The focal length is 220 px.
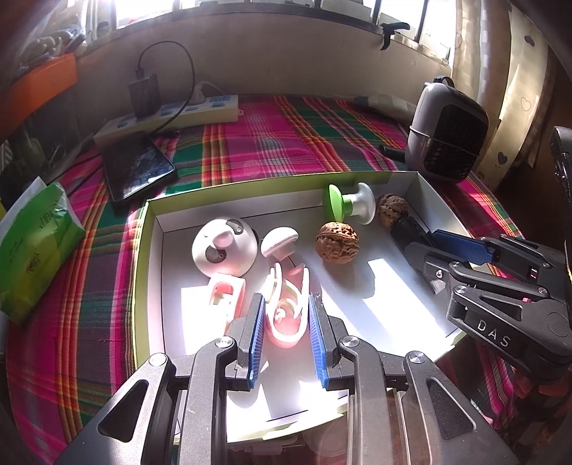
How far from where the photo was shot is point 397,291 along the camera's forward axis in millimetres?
144

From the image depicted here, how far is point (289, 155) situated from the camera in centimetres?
23.5

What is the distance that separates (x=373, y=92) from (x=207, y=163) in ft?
1.486

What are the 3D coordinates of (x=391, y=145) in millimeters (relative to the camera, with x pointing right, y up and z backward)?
(168, 155, -297)

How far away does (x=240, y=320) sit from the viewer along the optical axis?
3.73 inches

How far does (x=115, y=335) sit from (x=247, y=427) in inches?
4.03

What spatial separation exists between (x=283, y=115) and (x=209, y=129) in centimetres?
12.5

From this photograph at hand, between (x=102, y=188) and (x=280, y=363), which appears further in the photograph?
(x=102, y=188)

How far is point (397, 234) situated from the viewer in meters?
0.165

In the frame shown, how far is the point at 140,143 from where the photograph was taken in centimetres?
22.6

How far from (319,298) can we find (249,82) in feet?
1.462

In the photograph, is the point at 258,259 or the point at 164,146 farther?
the point at 164,146

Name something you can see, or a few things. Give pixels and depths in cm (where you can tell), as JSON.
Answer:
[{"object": "pink-and-white clip", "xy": [286, 315], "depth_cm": 12.4}, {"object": "white box", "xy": [157, 286], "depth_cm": 12.3}, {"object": "green tissue pack", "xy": [36, 243]}, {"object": "white round gadget", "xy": [223, 249], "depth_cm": 13.1}, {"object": "dark phone", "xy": [138, 168], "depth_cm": 19.3}, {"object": "walnut", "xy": [337, 242], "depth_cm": 13.9}]

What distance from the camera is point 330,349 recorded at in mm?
74

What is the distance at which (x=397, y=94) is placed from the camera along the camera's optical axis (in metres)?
0.417

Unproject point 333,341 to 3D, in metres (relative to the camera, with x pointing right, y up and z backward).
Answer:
(0.018, -0.038, -0.079)

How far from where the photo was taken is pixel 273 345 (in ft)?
0.382

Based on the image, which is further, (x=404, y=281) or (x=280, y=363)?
(x=404, y=281)
